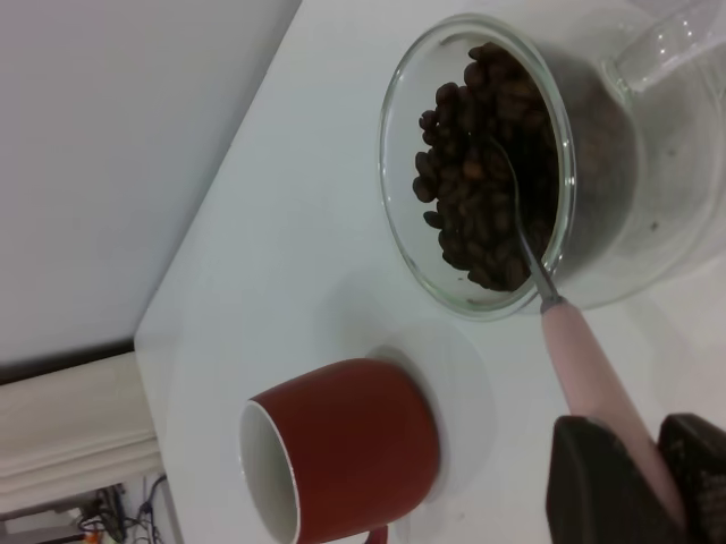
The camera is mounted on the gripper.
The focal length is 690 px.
Need to know if the surface at (216,329) is further from the camera than the beans at (481,181). (yes/no) Answer: Yes
What distance separates the surface at (404,315) from the pink spoon at (584,363)? Answer: The real-world distance between the surface at (404,315) and the pink spoon at (584,363) is approximately 24.2 cm.
Is the pink spoon at (584,363) or the surface at (590,22) the nearer one? Answer: When the pink spoon at (584,363) and the surface at (590,22) are compared by distance to the camera, the closer is the pink spoon at (584,363).
